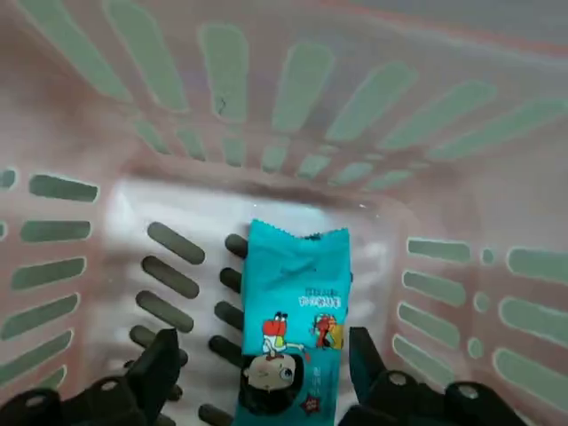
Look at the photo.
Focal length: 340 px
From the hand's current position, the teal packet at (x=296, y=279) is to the right.
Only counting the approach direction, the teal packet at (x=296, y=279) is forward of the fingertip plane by 0.005 meters.
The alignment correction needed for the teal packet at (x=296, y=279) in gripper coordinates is 0.014 meters to the right and 0.025 meters up.
